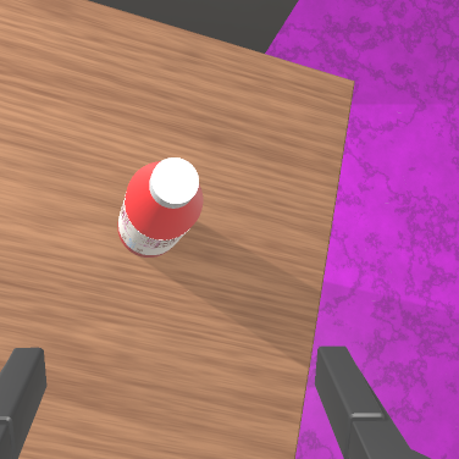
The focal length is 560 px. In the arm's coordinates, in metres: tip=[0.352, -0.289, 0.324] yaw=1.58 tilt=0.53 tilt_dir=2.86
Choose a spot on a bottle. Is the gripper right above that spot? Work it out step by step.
Bottle: at (159, 206)
Where the gripper would land: (114, 347)
Error right in the picture: about 0.020 m
Error up in the picture: about 0.092 m
Picture right, in the arm's axes = (cos(yaw), sin(yaw)) = (cos(1.58), sin(1.58)) = (-0.009, 1.000)
Picture up, in the arm's axes = (-sin(yaw), cos(yaw)) = (-1.000, -0.009)
Move = error right * picture right + error up * picture up = 0.020 * (-0.009, 1.000) + 0.092 * (-1.000, -0.009) = (-0.092, 0.019) m
New position = tip + move = (0.352, -0.289) + (-0.092, 0.019) = (0.260, -0.270) m
Distance to move = sqrt((-0.092)^2 + 0.019^2) = 0.094 m
Lined up (within 0.02 m)? 0.094 >= 0.02, so no
